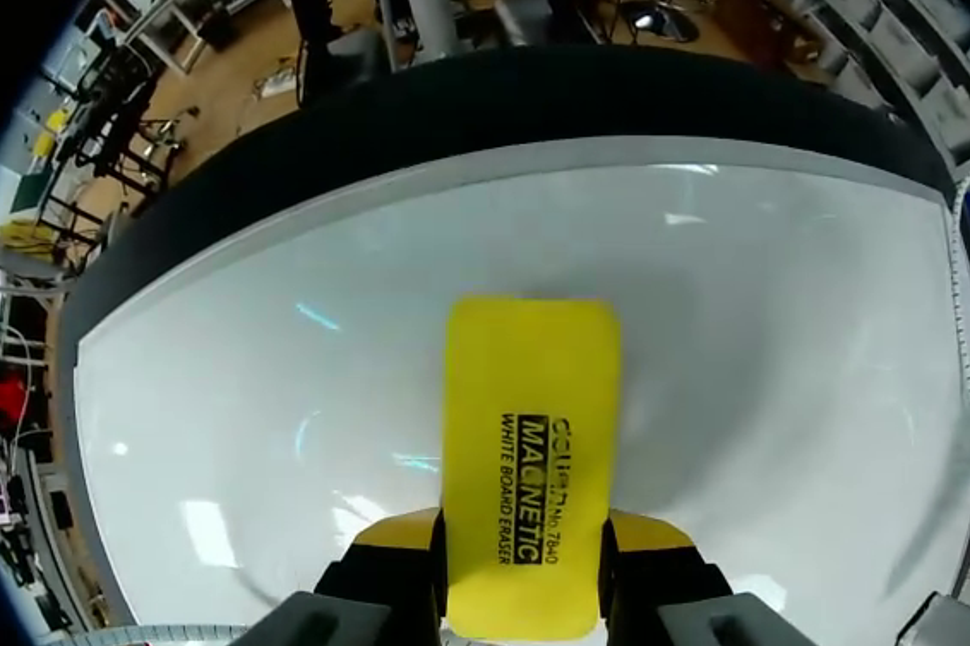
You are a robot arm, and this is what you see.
[request] Determine whether the yellow eraser is narrower than 3 in.
[1] No
[2] Yes
[reply] 2
[request] What's the depth to the yellow eraser?
[1] 2.1 in
[2] 3.5 in
[reply] 2
